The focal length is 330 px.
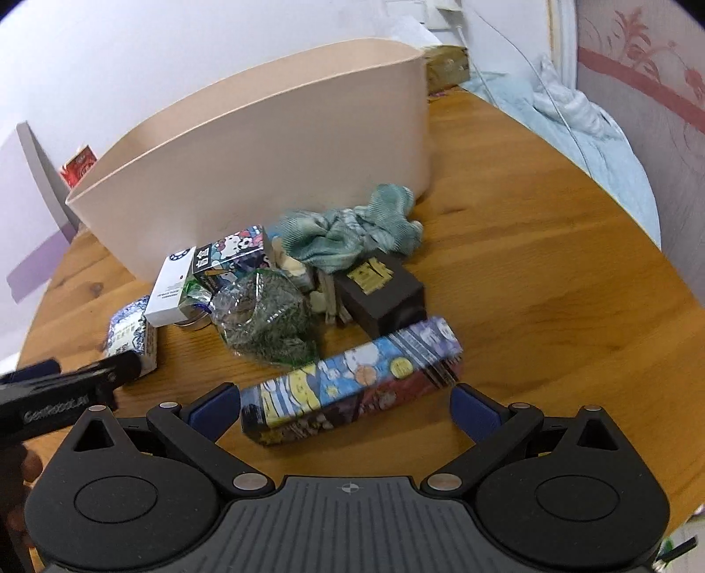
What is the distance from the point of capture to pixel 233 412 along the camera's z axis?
0.119 metres

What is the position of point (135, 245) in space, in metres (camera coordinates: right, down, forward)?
(-0.166, -0.049, 0.212)

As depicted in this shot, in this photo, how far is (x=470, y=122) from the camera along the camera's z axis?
1.075 feet

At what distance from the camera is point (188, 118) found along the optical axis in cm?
30.0

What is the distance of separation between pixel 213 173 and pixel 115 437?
16.6 centimetres

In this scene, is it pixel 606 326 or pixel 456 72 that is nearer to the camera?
pixel 606 326

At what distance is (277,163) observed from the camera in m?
0.185

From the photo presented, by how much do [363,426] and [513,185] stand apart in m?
0.227

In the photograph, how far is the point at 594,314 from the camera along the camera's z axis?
0.159 meters

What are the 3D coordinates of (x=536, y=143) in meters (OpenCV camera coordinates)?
(0.200, -0.179, 0.280)

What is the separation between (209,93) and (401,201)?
0.905ft

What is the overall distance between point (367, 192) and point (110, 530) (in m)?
0.228

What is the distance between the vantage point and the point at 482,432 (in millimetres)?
103

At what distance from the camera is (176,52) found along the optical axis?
40.0 centimetres

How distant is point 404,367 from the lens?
0.147 meters

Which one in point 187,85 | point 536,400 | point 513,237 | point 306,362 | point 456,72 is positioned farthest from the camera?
point 187,85

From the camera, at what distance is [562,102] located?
40.2cm

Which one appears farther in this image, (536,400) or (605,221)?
(605,221)

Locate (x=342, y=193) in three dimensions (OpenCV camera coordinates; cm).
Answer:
(-0.5, -8.0, 21.7)

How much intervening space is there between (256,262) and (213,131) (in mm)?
84

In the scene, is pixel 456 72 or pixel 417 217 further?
pixel 456 72

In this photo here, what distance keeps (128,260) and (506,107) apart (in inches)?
23.69

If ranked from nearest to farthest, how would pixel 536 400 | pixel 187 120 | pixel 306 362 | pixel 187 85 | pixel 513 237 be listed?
pixel 536 400 → pixel 306 362 → pixel 513 237 → pixel 187 120 → pixel 187 85
